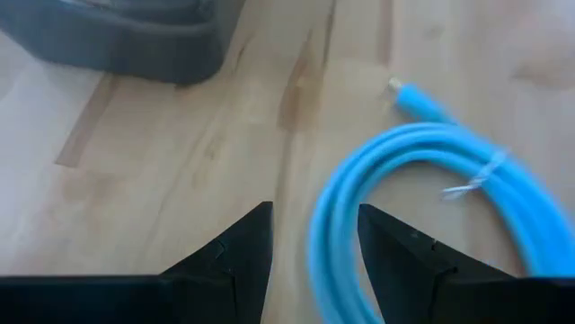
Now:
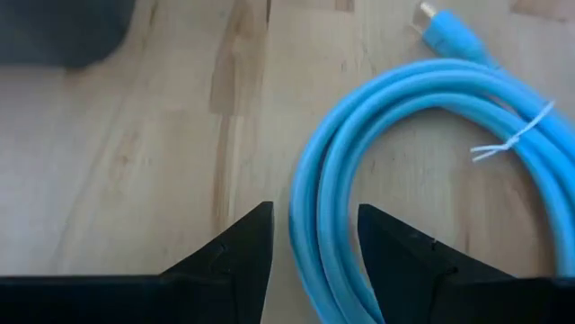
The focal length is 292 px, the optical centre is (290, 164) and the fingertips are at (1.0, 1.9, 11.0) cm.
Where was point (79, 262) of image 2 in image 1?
[164, 243]
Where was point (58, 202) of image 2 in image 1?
[158, 185]
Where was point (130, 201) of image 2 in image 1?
[211, 189]
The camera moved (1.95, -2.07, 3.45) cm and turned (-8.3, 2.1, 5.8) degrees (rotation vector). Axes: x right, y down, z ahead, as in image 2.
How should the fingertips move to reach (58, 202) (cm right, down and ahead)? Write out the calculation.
In image 1: (158, 185)
Lens distortion: small
With the camera's turn undone = (158, 185) rotated by (8.3, -2.1, -5.8) degrees = (146, 157)
Parallax in x = 146 - 58 = 88 px
Pixels from centre = 146 - 290 = -144 px
Depth = (focal length * move right - pixels from centre * move ahead) / parallax = (292 * 1.95 - (-144) * 3.45) / 88 = (569.4 - (-496.8)) / 88 = 1066.2 / 88 = 12.1 cm
Right of the camera = (x - centre x) * depth / focal length = (58 - 290) * 12.1 / 292 = -9.6 cm
Down from the camera = (y - centre y) * depth / focal length = (202 - 164) * 12.1 / 292 = 1.6 cm
From the fingertips = (right, down, depth) - fingertips = (-9.6, 1.6, 12.1) - (1.0, 1.9, 11.0) = (-10.6, -0.3, 1.1) cm
Is that point where the fingertips would close? no
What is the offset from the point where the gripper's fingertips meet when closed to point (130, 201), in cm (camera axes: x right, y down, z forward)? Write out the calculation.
In image 1: (211, 189)
Lens distortion: small
With the camera's turn undone = (211, 189) rotated by (8.3, -2.1, -5.8) degrees = (201, 155)
Parallax in x = 201 - 130 = 71 px
Pixels from centre = 201 - 290 = -89 px
Depth = (focal length * move right - pixels from centre * move ahead) / parallax = (292 * 1.95 - (-89) * 3.45) / 71 = (569.4 - (-307.05)) / 71 = 876.45 / 71 = 12.3 cm
Right of the camera = (x - centre x) * depth / focal length = (130 - 290) * 12.3 / 292 = -6.7 cm
Down from the camera = (y - centre y) * depth / focal length = (201 - 164) * 12.3 / 292 = 1.6 cm
From the fingertips = (right, down, depth) - fingertips = (-6.7, 1.6, 12.3) - (1.0, 1.9, 11.0) = (-7.7, -0.3, 1.3) cm
Is that point where the fingertips would close? no
